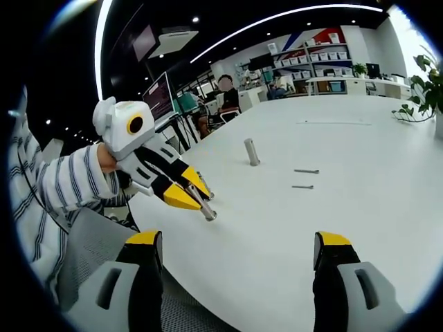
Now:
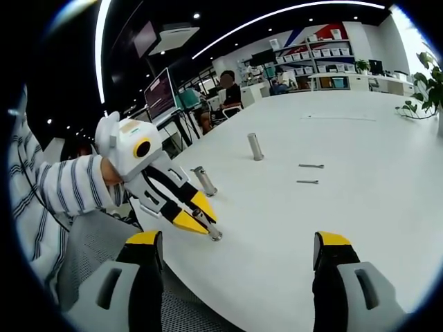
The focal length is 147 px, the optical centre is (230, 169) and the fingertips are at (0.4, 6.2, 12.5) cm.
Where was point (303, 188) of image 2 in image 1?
[298, 193]
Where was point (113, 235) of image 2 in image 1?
[112, 238]
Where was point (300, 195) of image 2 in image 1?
[296, 200]
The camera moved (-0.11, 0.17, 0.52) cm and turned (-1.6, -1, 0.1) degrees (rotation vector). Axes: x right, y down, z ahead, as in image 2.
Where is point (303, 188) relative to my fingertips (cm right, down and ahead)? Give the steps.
Match in image 1: (298, 193)
Lens distortion: small
Without the rotation = (298, 193) rotated by (1.6, 1, -0.1) degrees = (301, 189)
Disparity in x = 301 − 303 = -2 px, too small to triangulate
Depth by eye ≈ 22.2 cm
Right of the camera ≈ 12.1 cm
Down from the camera ≈ 3.2 cm
Offset = (right, down, depth) − fingertips = (12.1, 3.2, 22.2) − (0.4, 6.2, 12.5) = (11.7, -3.0, 9.7) cm
Between the fingers? no
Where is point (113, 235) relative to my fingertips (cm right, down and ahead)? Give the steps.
Match in image 1: (112, 238)
Lens distortion: too large to triangulate
Depth by eye ≈ 20.3 cm
Right of the camera ≈ -23.6 cm
Down from the camera ≈ 13.4 cm
Offset = (right, down, depth) − fingertips = (-23.6, 13.4, 20.3) − (0.4, 6.2, 12.5) = (-24.0, 7.2, 7.8) cm
Between the fingers? no
